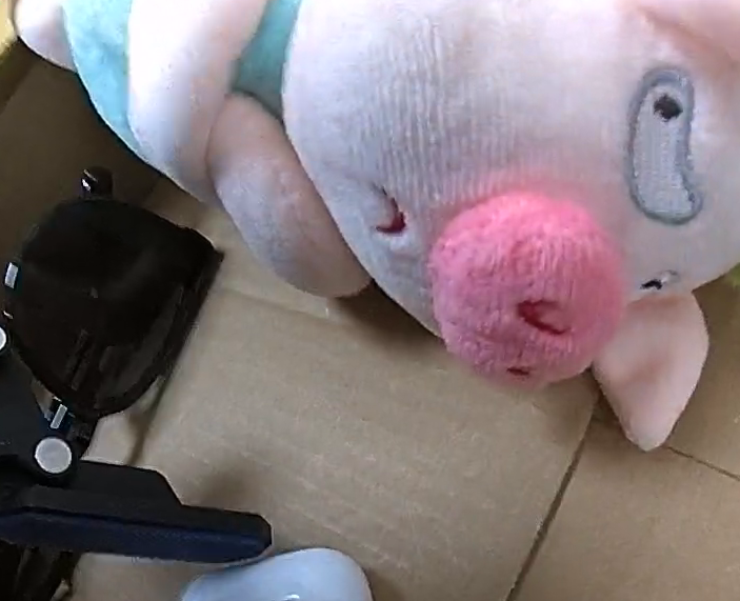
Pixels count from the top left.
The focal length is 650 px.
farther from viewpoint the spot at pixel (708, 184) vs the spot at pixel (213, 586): spot at pixel (213, 586)
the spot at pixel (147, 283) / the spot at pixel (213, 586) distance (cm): 8.8
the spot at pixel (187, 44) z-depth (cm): 11.1
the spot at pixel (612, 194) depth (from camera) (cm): 8.7
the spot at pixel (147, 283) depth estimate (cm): 17.2
